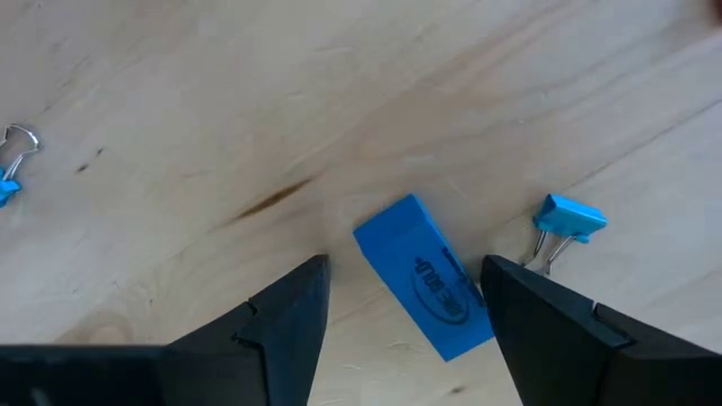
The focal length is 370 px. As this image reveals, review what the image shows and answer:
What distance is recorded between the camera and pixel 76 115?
0.098 m

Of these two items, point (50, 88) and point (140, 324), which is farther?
point (140, 324)

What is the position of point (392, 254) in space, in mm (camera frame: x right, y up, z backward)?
(8, -13, -103)

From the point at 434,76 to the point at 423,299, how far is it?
0.204 feet

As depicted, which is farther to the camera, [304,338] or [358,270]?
[358,270]

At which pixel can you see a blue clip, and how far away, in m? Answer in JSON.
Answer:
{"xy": [564, 220], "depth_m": 0.100}

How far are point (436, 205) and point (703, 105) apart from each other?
72 millimetres

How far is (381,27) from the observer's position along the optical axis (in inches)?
3.52

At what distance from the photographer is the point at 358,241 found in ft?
0.341

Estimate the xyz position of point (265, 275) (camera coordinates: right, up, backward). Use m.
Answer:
(-0.030, -0.021, -0.112)

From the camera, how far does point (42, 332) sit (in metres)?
0.121

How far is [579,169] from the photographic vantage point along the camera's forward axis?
99mm

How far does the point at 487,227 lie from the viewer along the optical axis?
0.344 feet

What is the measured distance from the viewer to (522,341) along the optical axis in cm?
7.9

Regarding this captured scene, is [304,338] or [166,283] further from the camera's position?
[166,283]

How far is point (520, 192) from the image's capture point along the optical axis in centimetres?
10.1

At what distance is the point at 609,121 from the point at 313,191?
8.1 centimetres

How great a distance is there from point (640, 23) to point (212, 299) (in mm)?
139
